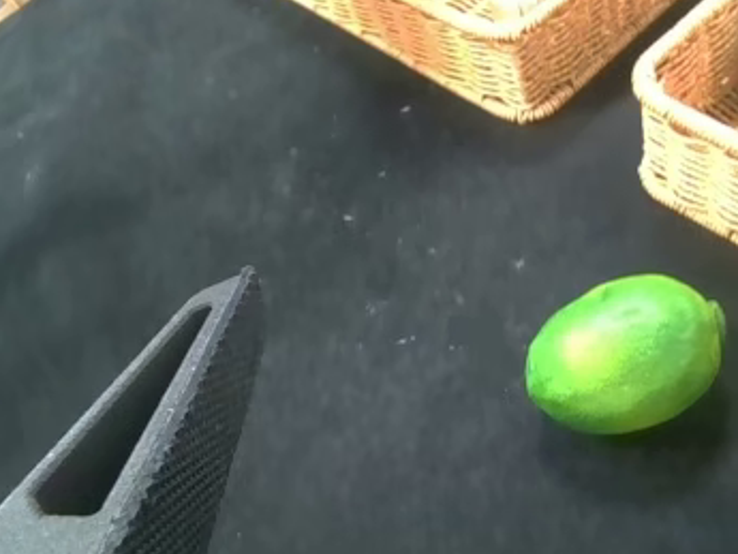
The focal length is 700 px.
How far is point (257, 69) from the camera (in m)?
0.532
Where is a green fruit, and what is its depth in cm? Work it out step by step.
Pixel: (623, 360)
Opposite edges: (529, 354), (719, 354)
Apparent span = 719 − 529 = 190 px
True span ≈ 7.6 cm
Distance from the camera = focal length × true span ÷ apparent span = 700 × 7.6 ÷ 190 = 28.0 cm
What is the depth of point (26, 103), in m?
0.589
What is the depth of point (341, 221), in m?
0.428
